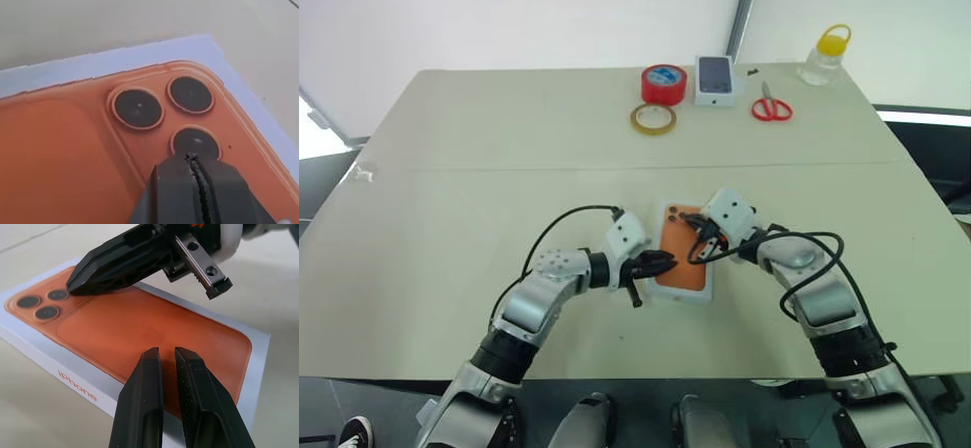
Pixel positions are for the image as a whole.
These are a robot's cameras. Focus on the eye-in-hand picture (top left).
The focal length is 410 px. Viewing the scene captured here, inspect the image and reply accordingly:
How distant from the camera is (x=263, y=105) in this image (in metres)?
0.171

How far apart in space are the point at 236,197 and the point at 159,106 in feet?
0.209

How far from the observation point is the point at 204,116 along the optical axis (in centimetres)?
13.4

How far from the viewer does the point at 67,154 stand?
0.365 ft

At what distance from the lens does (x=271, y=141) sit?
6.20 inches

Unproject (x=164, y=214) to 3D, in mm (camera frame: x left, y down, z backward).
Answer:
(-3, 17, -67)

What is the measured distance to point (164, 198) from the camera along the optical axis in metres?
0.071

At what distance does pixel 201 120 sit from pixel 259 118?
0.042 metres

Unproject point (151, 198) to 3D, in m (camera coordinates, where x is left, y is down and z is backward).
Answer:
(0.000, 0.016, -0.073)

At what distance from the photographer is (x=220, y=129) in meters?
0.132

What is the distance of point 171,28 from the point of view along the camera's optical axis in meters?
0.189

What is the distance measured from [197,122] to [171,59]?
47mm

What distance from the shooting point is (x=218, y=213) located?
67 mm

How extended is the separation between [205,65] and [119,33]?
0.039 metres

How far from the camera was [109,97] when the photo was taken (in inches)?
5.14

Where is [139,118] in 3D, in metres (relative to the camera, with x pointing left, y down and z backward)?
(0.003, 0.002, -0.126)

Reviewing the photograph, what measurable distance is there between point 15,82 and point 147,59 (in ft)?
0.177
